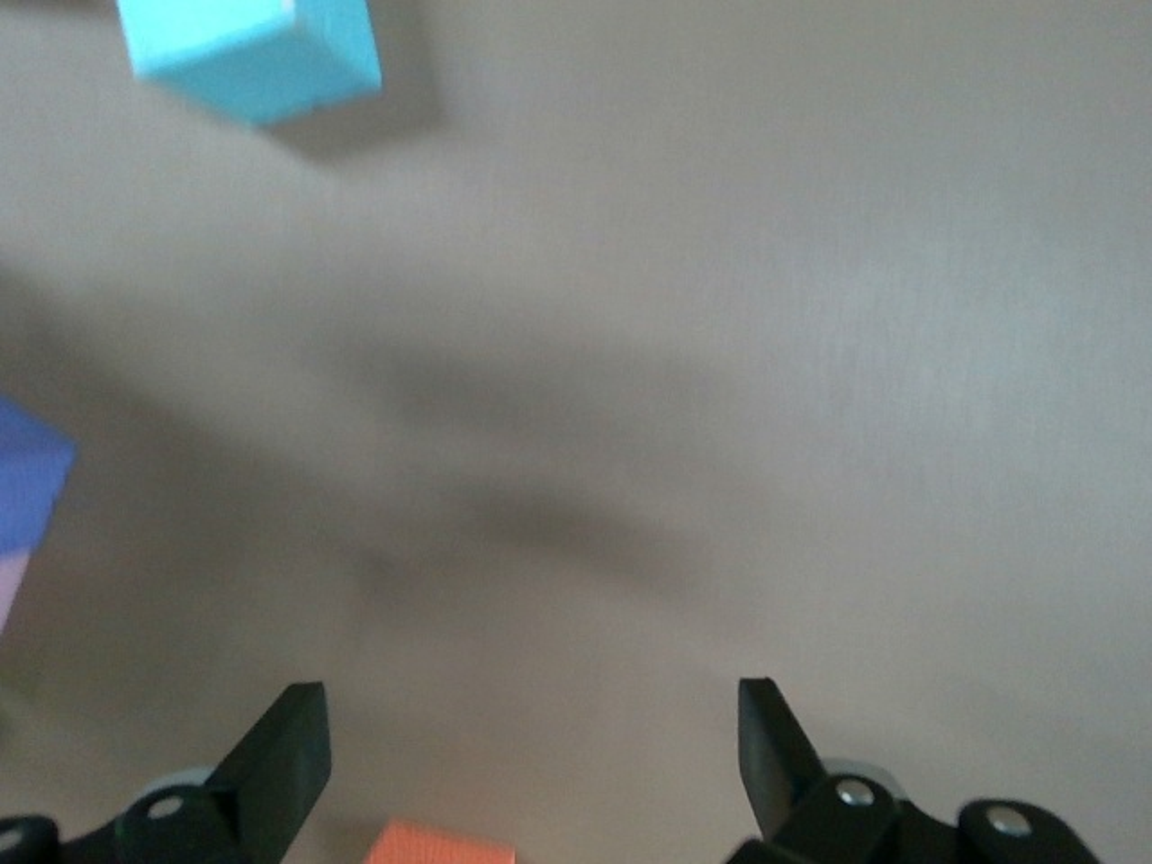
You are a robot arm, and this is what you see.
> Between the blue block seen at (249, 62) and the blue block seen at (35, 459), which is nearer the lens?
blue block seen at (249, 62)
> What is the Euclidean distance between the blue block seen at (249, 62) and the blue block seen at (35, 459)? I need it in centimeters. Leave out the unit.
19.7
